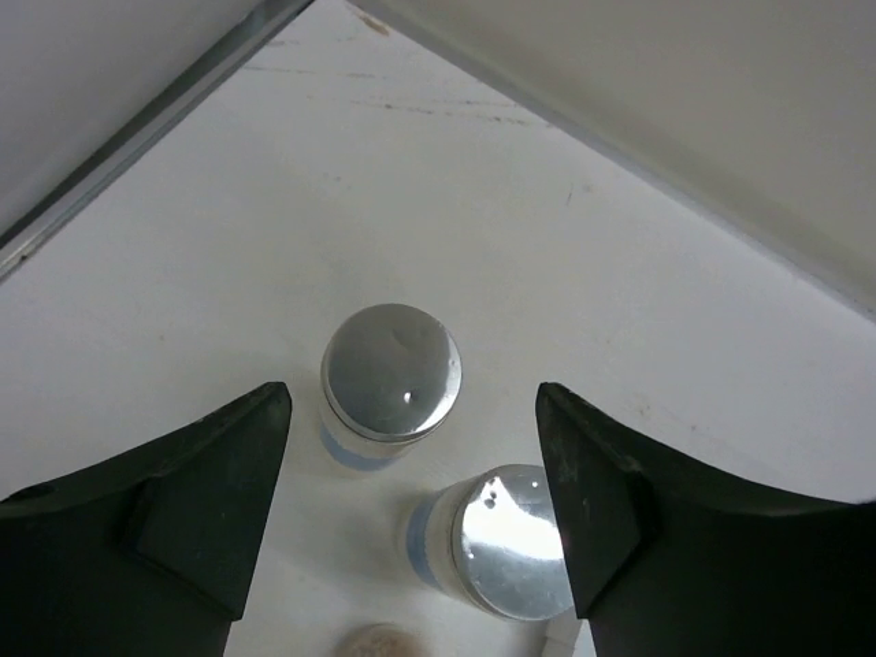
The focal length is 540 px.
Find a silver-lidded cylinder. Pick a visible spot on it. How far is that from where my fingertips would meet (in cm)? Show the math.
Where the fingertips would meet: at (411, 395), depth: about 14.9 cm
Silver-lidded cylinder: at (390, 375), depth: about 21.6 cm
Forward = object depth - fingertip depth = 21.6 - 14.9 = 6.7 cm
Right of the fingertips: about -1.0 cm
Down from the fingertips: about -0.1 cm
Straight-line distance = sqrt(forward^2 + right^2 + down^2) = sqrt(6.7^2 + (-1.0)^2 + (-0.1)^2) = 6.8 cm
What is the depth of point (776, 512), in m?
0.046
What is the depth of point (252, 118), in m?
0.425
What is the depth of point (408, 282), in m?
0.402
